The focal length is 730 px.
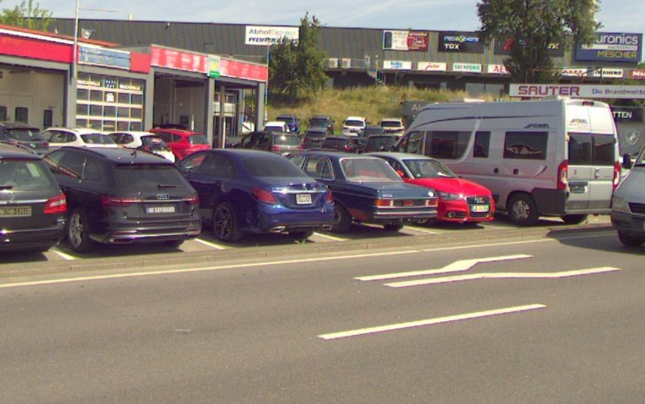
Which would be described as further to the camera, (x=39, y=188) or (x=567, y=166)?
(x=567, y=166)

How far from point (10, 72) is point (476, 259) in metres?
26.6

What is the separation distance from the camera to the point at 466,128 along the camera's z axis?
18.0 metres

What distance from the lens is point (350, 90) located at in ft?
246

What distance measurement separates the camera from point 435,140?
1923 centimetres

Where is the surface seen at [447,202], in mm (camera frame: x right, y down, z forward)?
(2443, -26, 15528)

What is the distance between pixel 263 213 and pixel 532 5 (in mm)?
56753

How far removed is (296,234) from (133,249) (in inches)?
133

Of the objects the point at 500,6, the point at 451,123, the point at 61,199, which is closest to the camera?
the point at 61,199

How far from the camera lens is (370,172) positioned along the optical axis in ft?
48.1

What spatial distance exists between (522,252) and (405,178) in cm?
298

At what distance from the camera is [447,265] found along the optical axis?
10301 mm

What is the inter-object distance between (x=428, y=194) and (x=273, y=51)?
60.4 metres

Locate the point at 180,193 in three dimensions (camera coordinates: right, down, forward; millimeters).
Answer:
(-2076, -106, 10540)

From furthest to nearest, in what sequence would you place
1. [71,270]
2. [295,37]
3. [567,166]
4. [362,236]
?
[295,37] > [567,166] > [362,236] > [71,270]

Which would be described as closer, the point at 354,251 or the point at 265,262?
the point at 265,262

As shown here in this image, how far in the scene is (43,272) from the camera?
8.50 metres

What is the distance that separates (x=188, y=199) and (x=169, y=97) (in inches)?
1289

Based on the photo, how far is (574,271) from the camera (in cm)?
1016

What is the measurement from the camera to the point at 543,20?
67500 millimetres

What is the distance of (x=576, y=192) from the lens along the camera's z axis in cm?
1682

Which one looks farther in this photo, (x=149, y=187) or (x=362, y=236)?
(x=362, y=236)

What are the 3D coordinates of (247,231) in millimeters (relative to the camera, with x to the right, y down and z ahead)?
(-1332, 497, 12780)
